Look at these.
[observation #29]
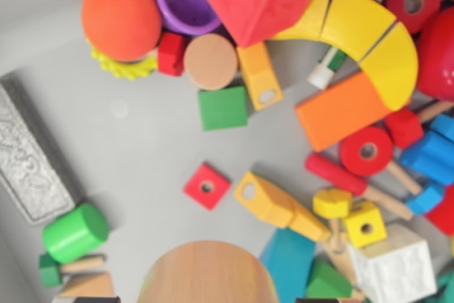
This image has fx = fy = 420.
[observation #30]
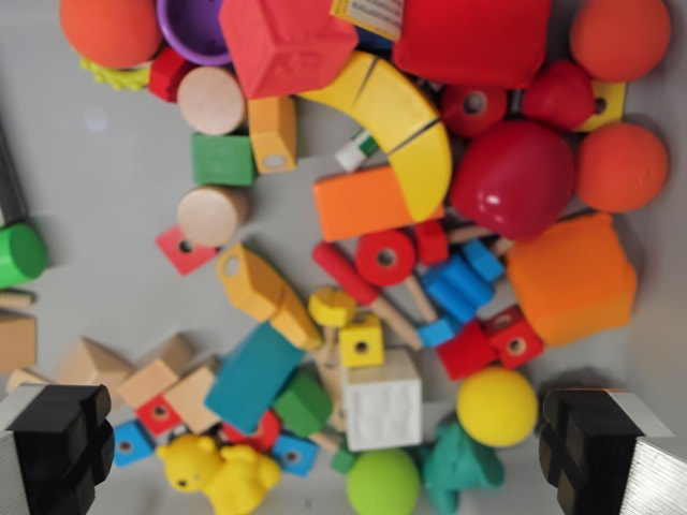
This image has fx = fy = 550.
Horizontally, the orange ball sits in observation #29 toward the left.
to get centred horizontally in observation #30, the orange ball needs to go left.
